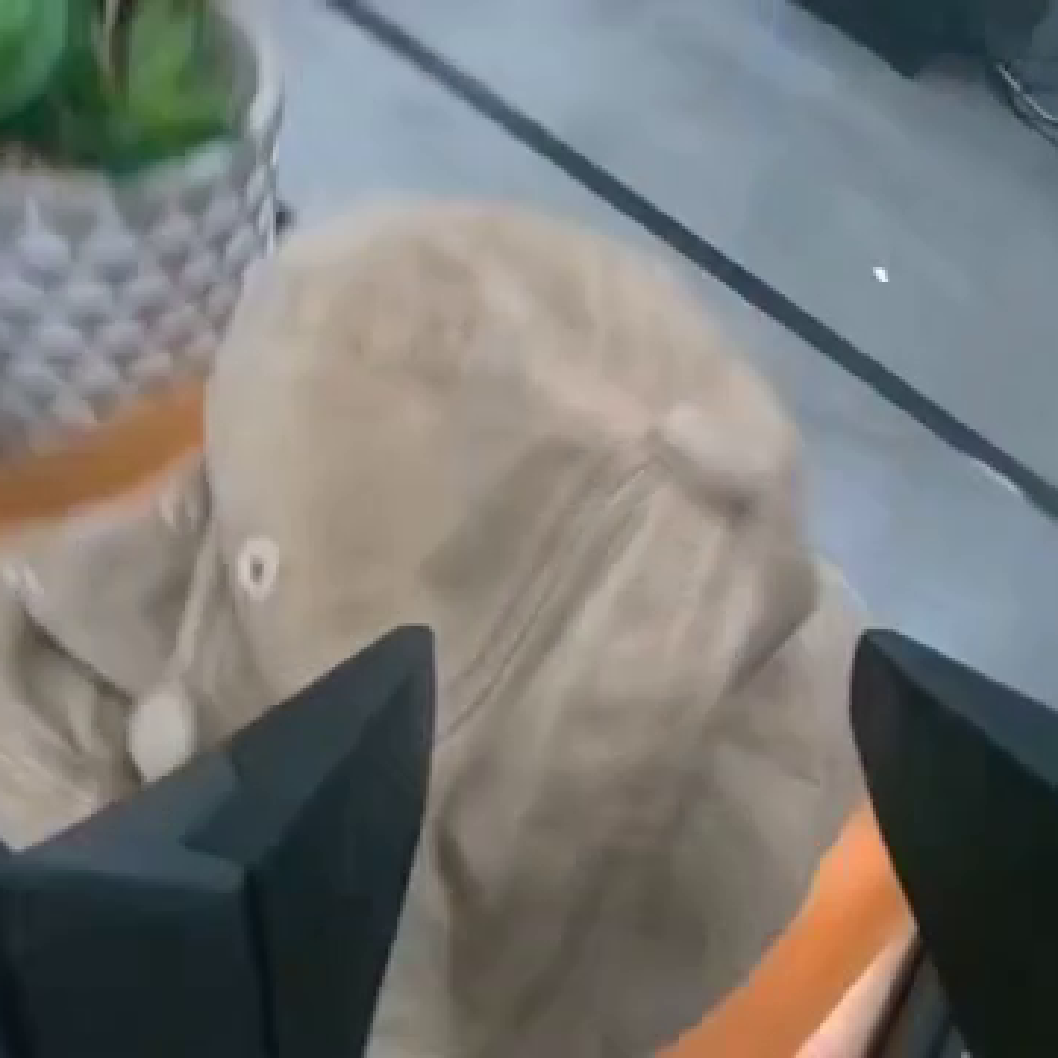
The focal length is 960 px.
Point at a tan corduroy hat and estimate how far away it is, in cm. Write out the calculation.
Pixel: (492, 471)
Edge pixels: (207, 428), (748, 968)
Span in pixels = sqrt((748 - 207)^2 + (968 - 428)^2) = 764 px
Real span: about 12.7 cm
Distance from the camera = focal length * real span / span in pixels = 960 * 12.7 / 764 = 16.0 cm
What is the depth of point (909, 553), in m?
1.61
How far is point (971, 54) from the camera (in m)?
2.65
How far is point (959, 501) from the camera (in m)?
1.72
